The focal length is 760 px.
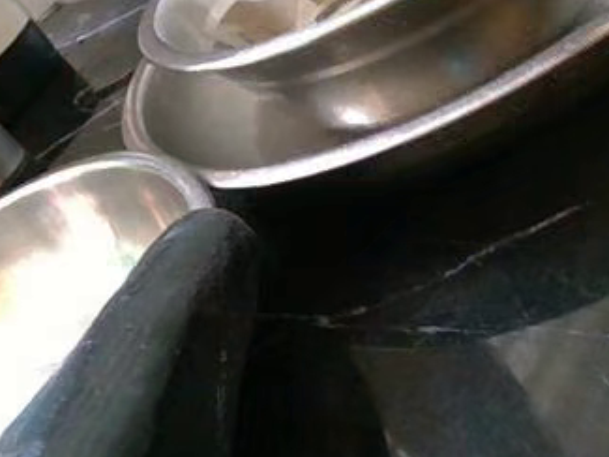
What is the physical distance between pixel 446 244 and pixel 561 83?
1.62 inches

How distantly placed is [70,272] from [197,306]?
0.155m

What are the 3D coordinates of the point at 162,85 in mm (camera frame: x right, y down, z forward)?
(-42, -43, 230)

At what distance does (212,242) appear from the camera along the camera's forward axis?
7.6 centimetres

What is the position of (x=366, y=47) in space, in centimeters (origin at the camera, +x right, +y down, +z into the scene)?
(1.4, -4.0, 16.4)

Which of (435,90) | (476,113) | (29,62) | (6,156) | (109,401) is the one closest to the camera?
(109,401)

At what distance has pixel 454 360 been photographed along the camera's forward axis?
0.142 m

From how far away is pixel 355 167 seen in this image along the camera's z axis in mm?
153

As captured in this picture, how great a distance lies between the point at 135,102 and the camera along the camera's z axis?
0.223m

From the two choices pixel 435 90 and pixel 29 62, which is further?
pixel 29 62

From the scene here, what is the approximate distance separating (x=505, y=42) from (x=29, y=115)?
315 mm

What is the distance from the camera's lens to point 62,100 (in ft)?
1.332

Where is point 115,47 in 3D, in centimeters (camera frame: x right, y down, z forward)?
(-10.6, -10.2, 43.0)

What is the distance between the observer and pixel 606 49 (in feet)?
0.464

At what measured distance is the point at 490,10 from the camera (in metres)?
0.155

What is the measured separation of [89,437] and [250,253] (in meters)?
0.033

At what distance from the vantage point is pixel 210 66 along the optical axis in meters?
0.172

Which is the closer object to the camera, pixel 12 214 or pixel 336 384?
pixel 336 384

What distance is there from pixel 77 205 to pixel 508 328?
11.7cm

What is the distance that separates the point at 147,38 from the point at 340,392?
0.345 ft

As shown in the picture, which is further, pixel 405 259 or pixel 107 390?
pixel 405 259

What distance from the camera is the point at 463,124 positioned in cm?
14.5

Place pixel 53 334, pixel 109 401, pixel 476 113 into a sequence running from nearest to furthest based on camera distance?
pixel 109 401 → pixel 476 113 → pixel 53 334
